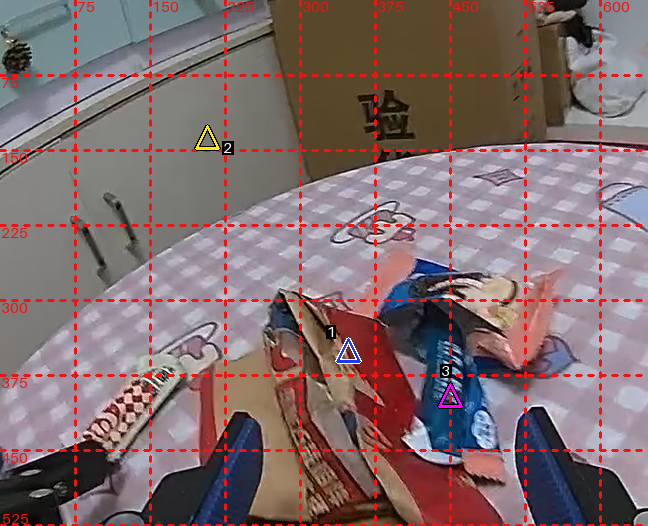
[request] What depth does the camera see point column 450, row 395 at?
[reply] 0.190 meters, roughly.
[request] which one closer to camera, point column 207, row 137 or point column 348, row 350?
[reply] Point column 348, row 350 sits closer.
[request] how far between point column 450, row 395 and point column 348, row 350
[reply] Somewhere around 0.041 meters.
